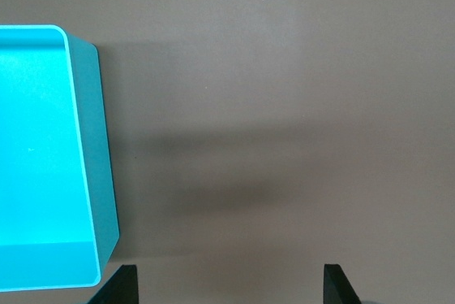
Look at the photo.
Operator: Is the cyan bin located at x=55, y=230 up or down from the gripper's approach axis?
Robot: down
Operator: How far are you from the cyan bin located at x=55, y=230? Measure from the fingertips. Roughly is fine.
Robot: 45 cm
